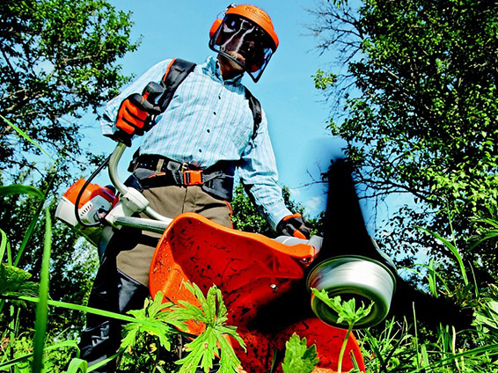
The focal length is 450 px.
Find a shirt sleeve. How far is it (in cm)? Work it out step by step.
Position in the image: (263, 176)
Edges: (262, 113), (274, 228)
Apparent span = √((274 - 262)² + (228 - 113)²) = 116 px
True span ≈ 53.7 cm
Distance = focal length · true span / apparent span = 450 · 53.7 / 116 = 208.3 cm
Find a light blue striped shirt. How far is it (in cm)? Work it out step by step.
Position in the image: (210, 131)
Edges: (138, 78), (289, 212)
Apparent span = √((289 - 138)² + (212 - 78)²) = 202 px
True span ≈ 89.0 cm
Distance = focal length · true span / apparent span = 450 · 89.0 / 202 = 198.3 cm
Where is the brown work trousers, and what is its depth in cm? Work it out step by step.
Position in the image: (169, 207)
Edges: (104, 259), (207, 193)
Apparent span = √((207 - 104)² + (259 - 193)²) = 122 px
True span ≈ 48.4 cm
Distance = focal length · true span / apparent span = 450 · 48.4 / 122 = 178.5 cm
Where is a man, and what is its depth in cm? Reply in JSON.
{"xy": [188, 166], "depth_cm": 186.5}
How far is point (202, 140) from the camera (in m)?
1.905
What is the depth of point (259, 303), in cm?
119.1
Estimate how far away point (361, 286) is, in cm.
89.9
